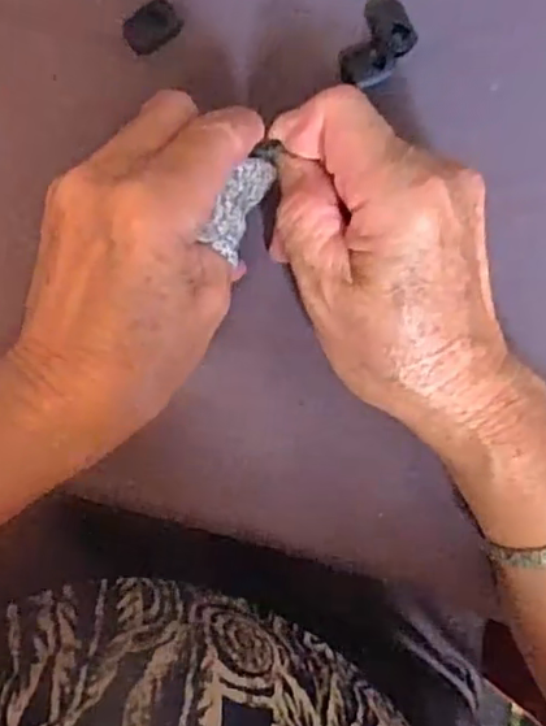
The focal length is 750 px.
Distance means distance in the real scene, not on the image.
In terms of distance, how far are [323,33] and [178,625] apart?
25.4 cm

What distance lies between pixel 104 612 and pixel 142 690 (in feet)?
0.158

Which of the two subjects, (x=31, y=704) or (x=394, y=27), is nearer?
(x=31, y=704)

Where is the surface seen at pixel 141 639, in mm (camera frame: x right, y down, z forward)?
(-55, 115, 296)

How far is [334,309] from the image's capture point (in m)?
0.264

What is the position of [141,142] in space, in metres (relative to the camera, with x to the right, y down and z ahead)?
(-0.043, -0.070, 0.247)

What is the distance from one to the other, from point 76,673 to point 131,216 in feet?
0.588

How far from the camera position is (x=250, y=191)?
27.6 cm

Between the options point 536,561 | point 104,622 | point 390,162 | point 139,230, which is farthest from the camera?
point 104,622

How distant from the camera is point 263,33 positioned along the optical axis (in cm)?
31.9

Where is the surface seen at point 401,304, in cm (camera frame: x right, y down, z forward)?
(4.1, -1.8, 25.2)

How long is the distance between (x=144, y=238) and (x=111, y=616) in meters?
0.172

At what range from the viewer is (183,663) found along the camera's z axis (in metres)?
0.288

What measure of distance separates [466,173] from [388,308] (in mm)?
52

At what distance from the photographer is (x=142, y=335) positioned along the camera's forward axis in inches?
9.38

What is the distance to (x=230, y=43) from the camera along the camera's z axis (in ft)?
1.035

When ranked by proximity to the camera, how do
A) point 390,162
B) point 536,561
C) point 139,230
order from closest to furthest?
point 139,230 < point 390,162 < point 536,561

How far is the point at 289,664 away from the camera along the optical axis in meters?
0.308

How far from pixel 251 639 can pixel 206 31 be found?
0.251m

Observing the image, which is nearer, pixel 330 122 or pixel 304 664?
pixel 330 122

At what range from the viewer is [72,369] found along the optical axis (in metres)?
0.238

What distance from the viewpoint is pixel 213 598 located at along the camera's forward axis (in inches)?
13.41

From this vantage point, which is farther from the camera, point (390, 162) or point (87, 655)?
point (87, 655)
